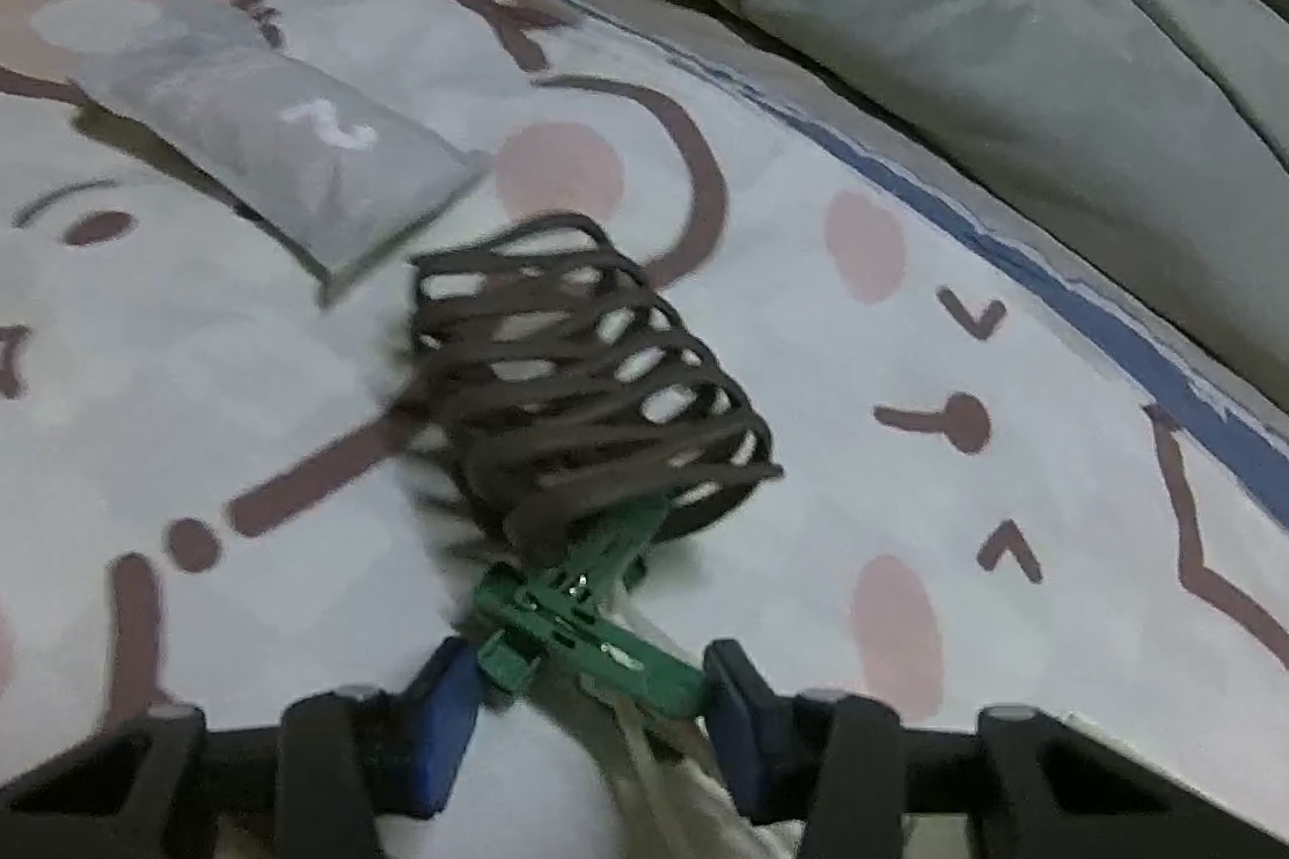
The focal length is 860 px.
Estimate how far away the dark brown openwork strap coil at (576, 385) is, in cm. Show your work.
Physical size ≈ 5.4 cm
Edges: (448, 442), (692, 335)
Size in pixels = √((692 − 448)² + (442 − 335)²) = 266 px
Distance from the camera = focal length × physical size / size in pixels = 860 × 5.4 / 266 = 17.5 cm
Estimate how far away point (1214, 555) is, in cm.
23.7
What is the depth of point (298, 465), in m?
0.19
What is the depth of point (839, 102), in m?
0.43
